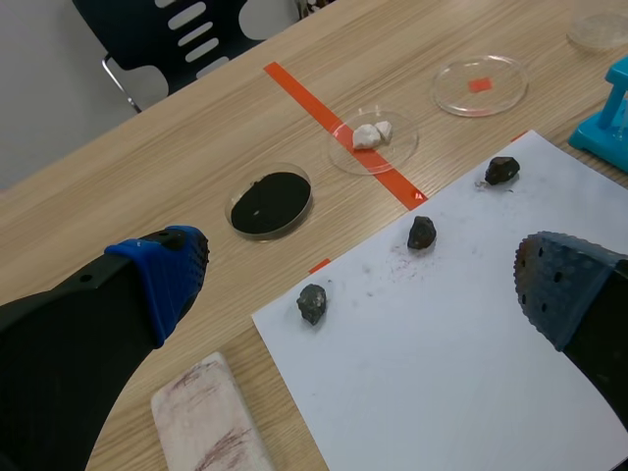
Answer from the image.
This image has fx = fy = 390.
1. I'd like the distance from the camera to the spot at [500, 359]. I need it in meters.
From the viewpoint of this photo, the spot at [500, 359] is 0.251 m away.
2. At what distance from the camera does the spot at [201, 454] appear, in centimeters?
The spot at [201, 454] sits 25.1 cm from the camera.
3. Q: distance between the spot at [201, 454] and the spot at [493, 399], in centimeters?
The Euclidean distance from the spot at [201, 454] to the spot at [493, 399] measures 19.1 cm.
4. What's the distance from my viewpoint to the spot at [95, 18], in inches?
Measured from the camera, the spot at [95, 18] is 35.1 in away.
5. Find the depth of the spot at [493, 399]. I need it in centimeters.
The z-distance from the camera to the spot at [493, 399] is 24.0 cm.
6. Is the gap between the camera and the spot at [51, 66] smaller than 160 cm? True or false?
True.
